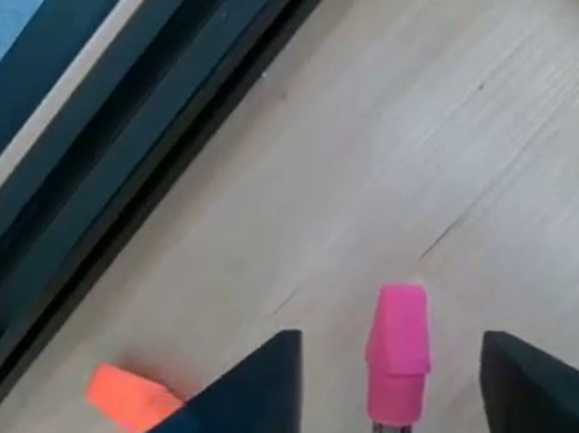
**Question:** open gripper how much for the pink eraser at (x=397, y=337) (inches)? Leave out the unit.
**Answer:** 0.4

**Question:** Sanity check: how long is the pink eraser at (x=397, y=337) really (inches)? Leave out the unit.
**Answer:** 1.0

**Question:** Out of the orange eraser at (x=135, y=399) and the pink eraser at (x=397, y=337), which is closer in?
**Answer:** pink eraser

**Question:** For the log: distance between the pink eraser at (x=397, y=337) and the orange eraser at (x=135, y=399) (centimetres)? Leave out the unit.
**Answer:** 6.1

